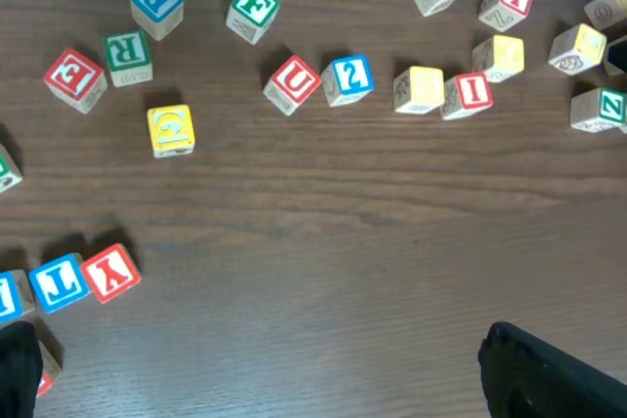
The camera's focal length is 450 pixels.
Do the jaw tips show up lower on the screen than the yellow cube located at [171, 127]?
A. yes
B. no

A.

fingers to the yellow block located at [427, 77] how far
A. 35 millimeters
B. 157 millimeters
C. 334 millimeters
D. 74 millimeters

C.

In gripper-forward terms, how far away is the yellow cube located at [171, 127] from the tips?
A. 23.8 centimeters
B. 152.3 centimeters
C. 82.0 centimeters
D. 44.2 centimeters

A.

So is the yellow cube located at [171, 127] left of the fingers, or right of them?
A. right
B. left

B.

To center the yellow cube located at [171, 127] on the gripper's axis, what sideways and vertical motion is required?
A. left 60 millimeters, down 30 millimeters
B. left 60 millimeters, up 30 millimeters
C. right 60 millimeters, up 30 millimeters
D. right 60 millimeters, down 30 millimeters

A.

